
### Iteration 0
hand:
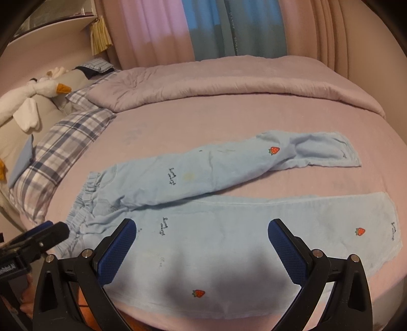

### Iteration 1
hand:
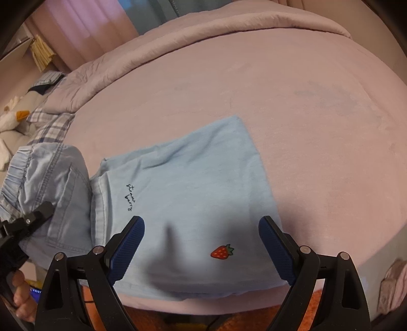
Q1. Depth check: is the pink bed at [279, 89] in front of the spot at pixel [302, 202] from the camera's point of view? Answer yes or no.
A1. No.

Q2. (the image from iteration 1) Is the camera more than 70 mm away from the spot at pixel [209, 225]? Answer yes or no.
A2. Yes.

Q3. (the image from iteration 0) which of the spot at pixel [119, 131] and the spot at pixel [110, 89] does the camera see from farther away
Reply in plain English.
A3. The spot at pixel [110, 89].

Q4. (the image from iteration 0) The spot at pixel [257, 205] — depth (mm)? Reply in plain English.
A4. The spot at pixel [257, 205] sits about 237 mm away.

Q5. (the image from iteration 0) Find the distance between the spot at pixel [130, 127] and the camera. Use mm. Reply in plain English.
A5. I'd estimate 566 mm.

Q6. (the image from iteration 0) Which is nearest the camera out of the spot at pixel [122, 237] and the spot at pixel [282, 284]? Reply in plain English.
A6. The spot at pixel [122, 237] is closer.

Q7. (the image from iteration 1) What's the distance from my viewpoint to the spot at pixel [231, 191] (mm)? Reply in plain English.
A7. I'd say 155 mm.

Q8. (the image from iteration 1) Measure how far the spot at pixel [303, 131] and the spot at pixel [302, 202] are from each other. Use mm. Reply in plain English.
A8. Roughly 88 mm in a straight line.

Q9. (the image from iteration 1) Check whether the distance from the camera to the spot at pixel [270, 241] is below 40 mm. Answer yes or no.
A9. No.

